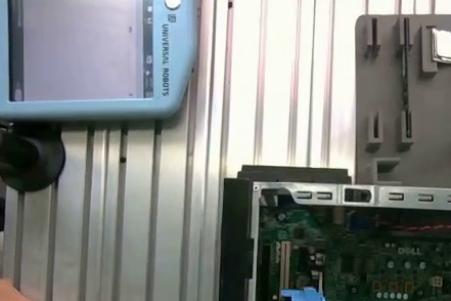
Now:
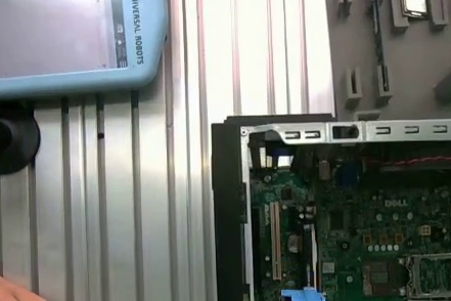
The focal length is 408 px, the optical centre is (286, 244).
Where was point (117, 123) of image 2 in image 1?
[139, 149]
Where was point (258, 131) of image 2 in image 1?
[270, 187]
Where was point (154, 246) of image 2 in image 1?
[166, 272]
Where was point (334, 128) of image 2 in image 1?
[347, 190]
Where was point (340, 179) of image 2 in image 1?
[353, 223]
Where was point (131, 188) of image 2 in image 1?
[148, 214]
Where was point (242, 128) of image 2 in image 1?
[255, 183]
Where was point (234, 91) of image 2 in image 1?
[256, 125]
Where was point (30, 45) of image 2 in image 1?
[62, 70]
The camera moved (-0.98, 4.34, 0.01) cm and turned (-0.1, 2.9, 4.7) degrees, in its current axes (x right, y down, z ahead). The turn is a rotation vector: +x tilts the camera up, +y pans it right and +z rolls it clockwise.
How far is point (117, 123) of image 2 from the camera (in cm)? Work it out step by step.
Match in image 1: (139, 149)
Lens distortion: small
With the camera's turn undone = (139, 149) rotated by (0.1, -2.9, -4.7) degrees = (108, 160)
Disparity in y = 160 − 123 = 37 px
Pixels from centre = 160 − 244 = -84 px
Depth = (focal length × move down − pixels from centre × move ahead) ÷ disparity = (408 × 4.34 − (-84) × 0.01) ÷ 37 = (1770.72 − (-0.84)) ÷ 37 = 1771.56 ÷ 37 = 47.9 cm
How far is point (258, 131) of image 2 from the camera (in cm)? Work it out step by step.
Match in image 1: (270, 187)
Lens distortion: small
With the camera's turn undone = (270, 187) rotated by (0.1, -2.9, -4.7) degrees = (245, 188)
Disparity in y = 188 − 131 = 57 px
Pixels from centre = 188 − 244 = -56 px
Depth = (focal length × move down − pixels from centre × move ahead) ÷ disparity = (408 × 4.34 − (-56) × 0.01) ÷ 57 = (1770.72 − (-0.56)) ÷ 57 = 1771.28 ÷ 57 = 31.1 cm
